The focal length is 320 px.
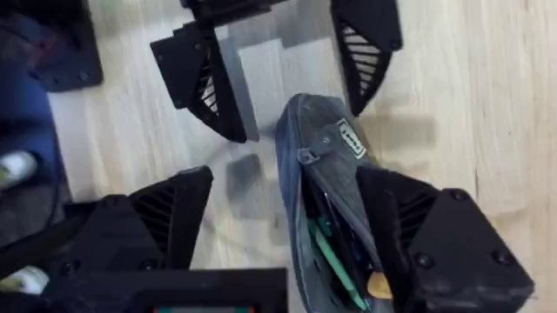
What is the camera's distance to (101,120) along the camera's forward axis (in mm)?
357

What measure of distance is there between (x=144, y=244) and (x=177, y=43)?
0.160m

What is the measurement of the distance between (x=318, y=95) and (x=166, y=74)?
15.2cm

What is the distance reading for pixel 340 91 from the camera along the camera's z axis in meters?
0.326

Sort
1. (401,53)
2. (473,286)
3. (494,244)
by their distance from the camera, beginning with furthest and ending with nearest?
(401,53) > (494,244) > (473,286)

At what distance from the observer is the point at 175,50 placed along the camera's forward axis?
236 millimetres

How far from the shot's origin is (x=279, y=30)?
323 mm

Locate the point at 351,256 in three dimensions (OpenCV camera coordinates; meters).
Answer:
(0.067, 0.101, 0.308)

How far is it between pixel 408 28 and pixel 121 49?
29.8cm

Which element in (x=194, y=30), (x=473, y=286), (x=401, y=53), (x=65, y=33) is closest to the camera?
(x=473, y=286)

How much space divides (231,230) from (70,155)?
206 mm

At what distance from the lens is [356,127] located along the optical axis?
328mm

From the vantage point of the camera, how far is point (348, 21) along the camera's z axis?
0.710 feet

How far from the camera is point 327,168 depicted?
25.1cm

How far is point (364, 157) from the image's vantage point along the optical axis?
0.287m

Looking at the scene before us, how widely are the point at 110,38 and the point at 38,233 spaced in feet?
0.688

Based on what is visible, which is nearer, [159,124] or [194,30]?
[194,30]

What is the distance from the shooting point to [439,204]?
0.558 feet

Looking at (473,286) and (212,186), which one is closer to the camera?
(473,286)

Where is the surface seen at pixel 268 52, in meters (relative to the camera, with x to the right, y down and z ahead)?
(-0.014, -0.102, 0.327)

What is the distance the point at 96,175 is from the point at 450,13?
413 millimetres

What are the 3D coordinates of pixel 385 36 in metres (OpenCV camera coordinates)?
(0.071, -0.079, 0.218)
